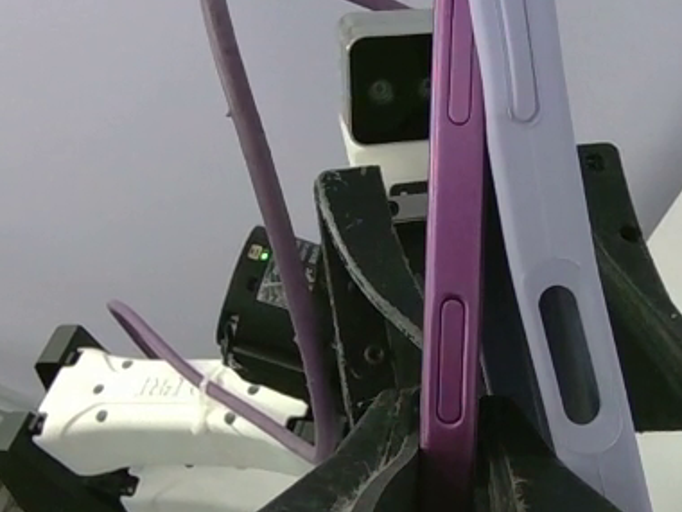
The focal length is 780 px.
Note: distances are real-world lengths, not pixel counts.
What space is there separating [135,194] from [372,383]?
0.559 meters

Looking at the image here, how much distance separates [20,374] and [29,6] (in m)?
0.366

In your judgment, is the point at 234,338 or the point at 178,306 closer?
the point at 234,338

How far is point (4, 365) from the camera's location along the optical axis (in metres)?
0.843

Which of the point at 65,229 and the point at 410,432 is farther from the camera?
the point at 65,229

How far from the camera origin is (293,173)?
0.741 m

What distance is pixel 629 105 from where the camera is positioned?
69.7 centimetres

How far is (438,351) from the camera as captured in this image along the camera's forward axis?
0.112 metres

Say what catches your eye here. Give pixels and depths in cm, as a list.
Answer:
- slim purple phone (451, 241): 11.1 cm

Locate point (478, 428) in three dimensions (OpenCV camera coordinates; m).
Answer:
(0.021, 0.026, 0.115)

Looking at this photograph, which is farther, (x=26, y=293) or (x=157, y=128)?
(x=26, y=293)

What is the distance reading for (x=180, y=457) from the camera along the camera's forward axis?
459mm

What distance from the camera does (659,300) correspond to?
213 millimetres

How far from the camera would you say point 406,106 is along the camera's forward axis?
28.7 cm

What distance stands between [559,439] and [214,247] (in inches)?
26.81

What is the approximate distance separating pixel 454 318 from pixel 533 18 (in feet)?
0.141

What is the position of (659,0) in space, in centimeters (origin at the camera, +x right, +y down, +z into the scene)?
(27.8, -22.3, 66.0)

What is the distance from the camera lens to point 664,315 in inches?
8.13
